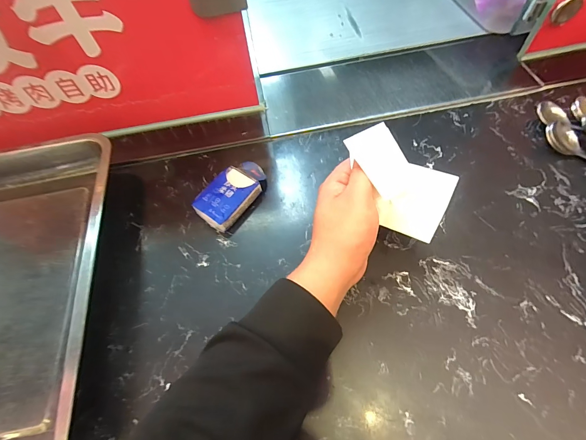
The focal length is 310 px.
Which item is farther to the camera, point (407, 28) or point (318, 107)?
point (407, 28)

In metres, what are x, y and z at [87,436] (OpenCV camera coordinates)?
(-0.188, 0.199, 0.283)

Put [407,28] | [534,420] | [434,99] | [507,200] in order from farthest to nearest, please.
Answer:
[407,28] > [434,99] > [507,200] > [534,420]

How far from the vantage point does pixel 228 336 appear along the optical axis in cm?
26.2

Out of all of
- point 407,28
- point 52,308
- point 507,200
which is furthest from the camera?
point 407,28

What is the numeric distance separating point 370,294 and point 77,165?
415 millimetres

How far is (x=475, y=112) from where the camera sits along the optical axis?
0.45 metres

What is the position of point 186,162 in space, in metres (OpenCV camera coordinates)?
(-0.148, -0.080, 0.431)

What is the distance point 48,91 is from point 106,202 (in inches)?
6.50

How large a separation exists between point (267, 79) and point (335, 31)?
0.17 metres

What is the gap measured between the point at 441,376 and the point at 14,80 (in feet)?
1.86

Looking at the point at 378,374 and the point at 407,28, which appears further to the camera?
the point at 407,28

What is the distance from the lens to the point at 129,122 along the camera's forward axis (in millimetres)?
441

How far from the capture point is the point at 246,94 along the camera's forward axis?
0.45 m

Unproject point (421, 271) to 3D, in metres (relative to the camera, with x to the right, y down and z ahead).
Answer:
(0.142, 0.057, 0.343)

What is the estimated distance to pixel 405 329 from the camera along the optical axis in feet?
1.03

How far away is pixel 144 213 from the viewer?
0.41m

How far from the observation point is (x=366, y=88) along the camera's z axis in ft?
1.58

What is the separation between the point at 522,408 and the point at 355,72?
46.9 centimetres

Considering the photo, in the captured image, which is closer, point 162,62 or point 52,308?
point 52,308

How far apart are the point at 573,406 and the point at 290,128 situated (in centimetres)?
43.5

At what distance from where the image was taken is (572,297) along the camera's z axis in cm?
31.9

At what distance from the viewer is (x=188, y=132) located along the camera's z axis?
1.577ft
